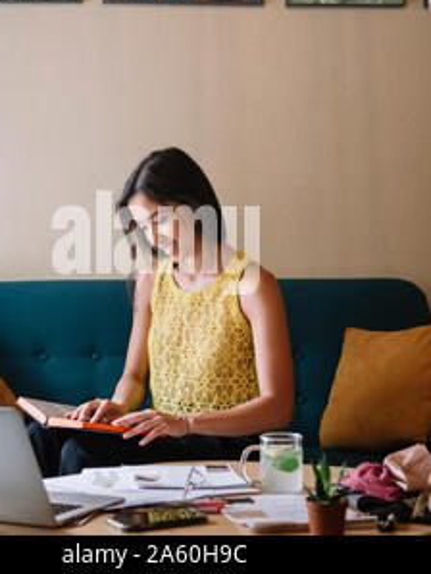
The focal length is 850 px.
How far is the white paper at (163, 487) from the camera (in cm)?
145.3
